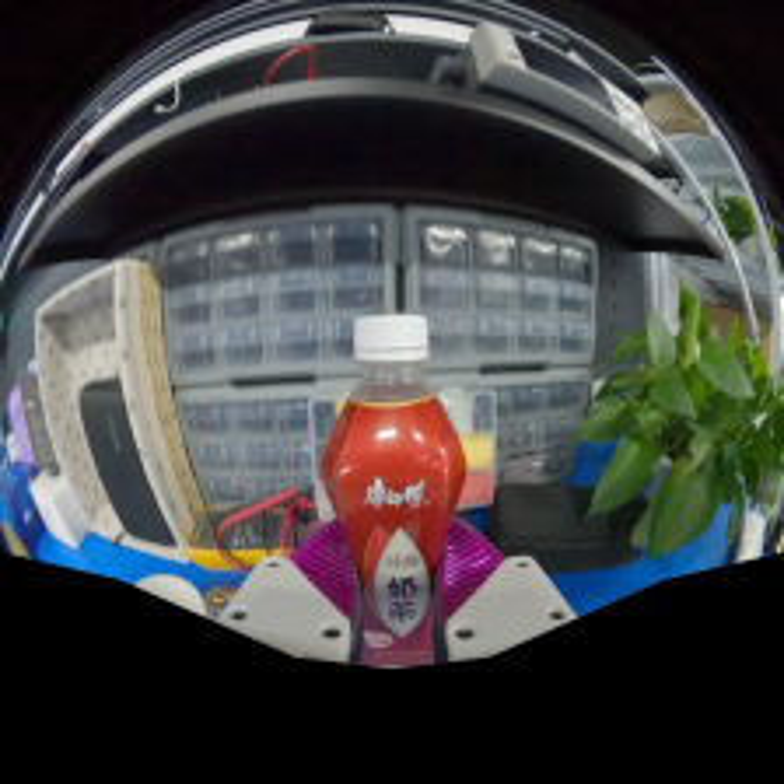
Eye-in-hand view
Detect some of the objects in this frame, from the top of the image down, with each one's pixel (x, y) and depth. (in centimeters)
1. clear plastic box: [344, 239], 28.8 cm
2. clear plastic box: [442, 243], 30.3 cm
3. clear plastic box: [498, 250], 31.2 cm
4. clear plastic box: [232, 253], 27.2 cm
5. clear plastic box: [540, 257], 32.1 cm
6. clear plastic box: [575, 260], 32.8 cm
7. clear plastic box: [187, 264], 26.3 cm
8. clear plastic box: [495, 288], 32.5 cm
9. clear plastic box: [358, 288], 30.6 cm
10. clear plastic box: [439, 288], 31.7 cm
11. clear plastic box: [236, 295], 28.7 cm
12. clear plastic box: [537, 295], 33.5 cm
13. clear plastic box: [575, 299], 34.4 cm
14. clear plastic box: [533, 334], 34.9 cm
15. clear plastic box: [295, 341], 31.2 cm
16. black case: [544, 523], 26.3 cm

